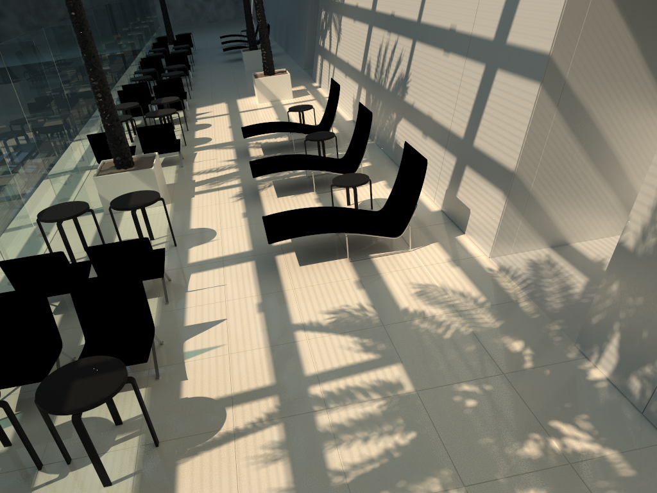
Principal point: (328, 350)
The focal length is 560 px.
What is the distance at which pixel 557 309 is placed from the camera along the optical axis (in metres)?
5.84

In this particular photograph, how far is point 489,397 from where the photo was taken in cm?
484

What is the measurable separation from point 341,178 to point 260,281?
2.38 meters

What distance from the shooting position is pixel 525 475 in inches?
162

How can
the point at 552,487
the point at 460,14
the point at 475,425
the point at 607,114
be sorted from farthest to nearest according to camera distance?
the point at 460,14 > the point at 607,114 > the point at 475,425 > the point at 552,487

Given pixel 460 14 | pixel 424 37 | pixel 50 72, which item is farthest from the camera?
pixel 50 72

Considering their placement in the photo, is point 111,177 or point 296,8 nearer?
point 111,177

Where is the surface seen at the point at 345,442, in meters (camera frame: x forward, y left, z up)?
(4.57, -0.14, -0.75)

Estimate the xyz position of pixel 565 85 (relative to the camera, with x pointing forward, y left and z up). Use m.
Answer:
(5.90, -2.50, 2.80)

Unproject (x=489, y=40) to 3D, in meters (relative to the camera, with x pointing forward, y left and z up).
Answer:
(6.88, -1.98, 3.81)

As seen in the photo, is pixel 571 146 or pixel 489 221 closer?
pixel 571 146

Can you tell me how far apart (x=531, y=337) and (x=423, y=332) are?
1048 mm

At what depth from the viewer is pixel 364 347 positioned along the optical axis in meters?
5.63

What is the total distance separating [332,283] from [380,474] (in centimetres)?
310

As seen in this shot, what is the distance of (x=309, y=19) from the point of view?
18.9m

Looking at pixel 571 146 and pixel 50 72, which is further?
pixel 50 72

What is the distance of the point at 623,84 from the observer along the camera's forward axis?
6.00 m

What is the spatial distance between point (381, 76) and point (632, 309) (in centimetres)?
837

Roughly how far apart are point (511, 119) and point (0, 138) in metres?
6.69

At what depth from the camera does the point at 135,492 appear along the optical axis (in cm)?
436

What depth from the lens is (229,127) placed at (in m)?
13.9

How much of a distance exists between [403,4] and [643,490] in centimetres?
929

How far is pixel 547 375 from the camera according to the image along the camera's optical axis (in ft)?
16.4
